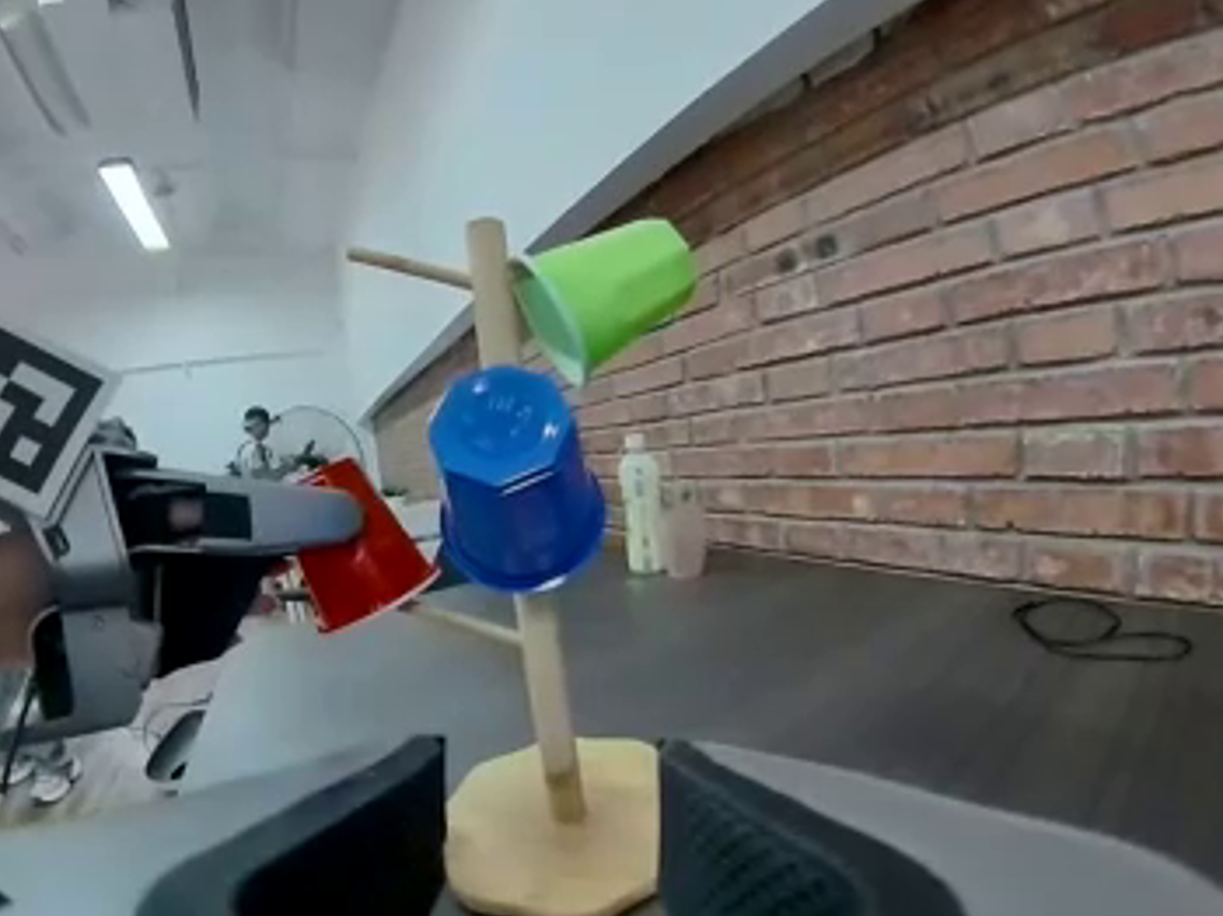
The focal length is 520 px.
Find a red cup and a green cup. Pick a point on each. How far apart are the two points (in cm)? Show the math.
Red cup: at (358, 578), depth ≈ 24.3 cm
Green cup: at (592, 298), depth ≈ 23.3 cm
Offset in the image plane ≈ 17.2 cm
Depth offset = 24.3 − 23.3 = 1.0 cm
Total distance = √(offset in the image plane² + depth offset²) = √(17.2² + 1.0²) = 17.2 cm
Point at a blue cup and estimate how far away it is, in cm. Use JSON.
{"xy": [522, 501], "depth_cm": 17.3}
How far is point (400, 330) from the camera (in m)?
2.496
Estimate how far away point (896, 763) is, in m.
0.272
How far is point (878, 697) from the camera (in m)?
0.353
